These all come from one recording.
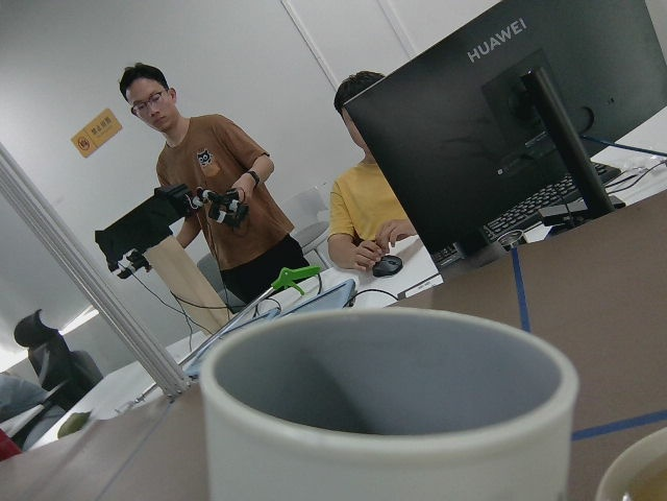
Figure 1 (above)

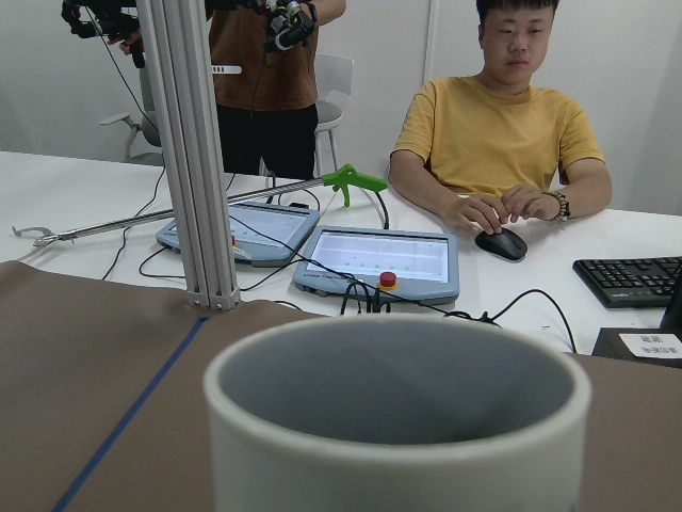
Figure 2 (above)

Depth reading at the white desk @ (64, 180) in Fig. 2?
The camera is 1.355 m from the white desk @ (64, 180) in Fig. 2.
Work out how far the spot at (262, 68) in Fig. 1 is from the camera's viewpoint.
That's 2.679 m.
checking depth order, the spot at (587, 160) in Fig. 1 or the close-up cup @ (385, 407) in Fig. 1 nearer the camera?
Closer: the close-up cup @ (385, 407) in Fig. 1
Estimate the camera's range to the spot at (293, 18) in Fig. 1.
Its depth is about 2.538 m.
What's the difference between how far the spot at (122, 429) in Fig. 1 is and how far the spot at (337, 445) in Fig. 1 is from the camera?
The spot at (122, 429) in Fig. 1 is farther by 1.058 m.
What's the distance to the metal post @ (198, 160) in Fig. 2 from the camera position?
Maybe 0.574 m.
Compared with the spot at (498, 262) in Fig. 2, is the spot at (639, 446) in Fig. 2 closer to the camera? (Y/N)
Y
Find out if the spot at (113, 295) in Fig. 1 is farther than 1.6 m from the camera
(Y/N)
N
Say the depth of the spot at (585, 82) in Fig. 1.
Around 0.836 m.
